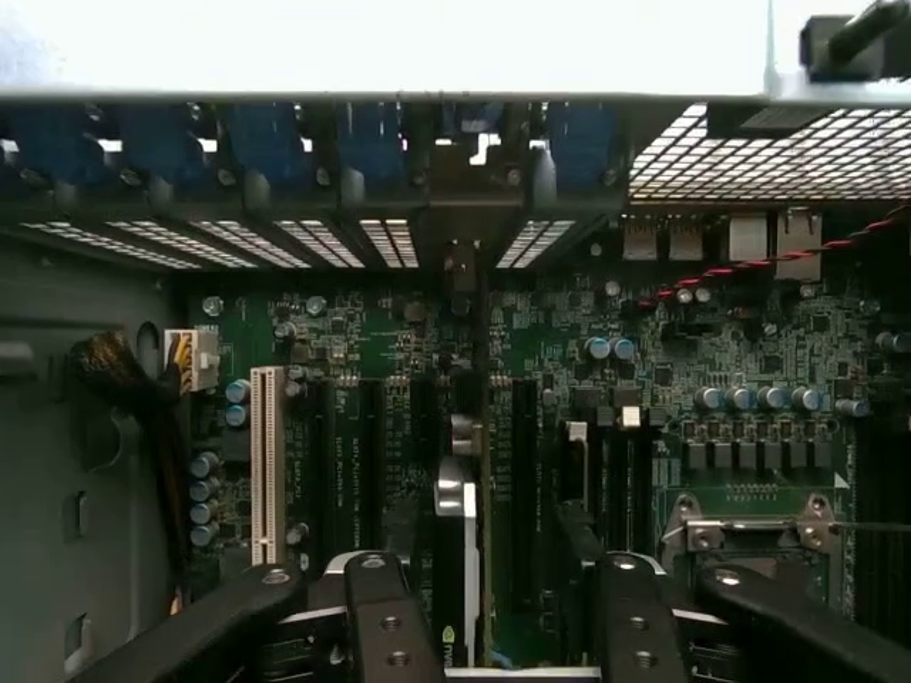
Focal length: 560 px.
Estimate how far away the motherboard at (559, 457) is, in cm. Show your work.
Real size: about 27.0 cm
Opposite edges: (194, 460), (854, 455)
Size in pixels = sqrt((854 - 194)^2 + (460 - 455)^2) = 660 px
Distance from the camera = focal length * real size / size in pixels = 560 * 27.0 / 660 = 22.9 cm
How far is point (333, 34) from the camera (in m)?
0.077
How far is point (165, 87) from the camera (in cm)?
7.7
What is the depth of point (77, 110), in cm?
10.4
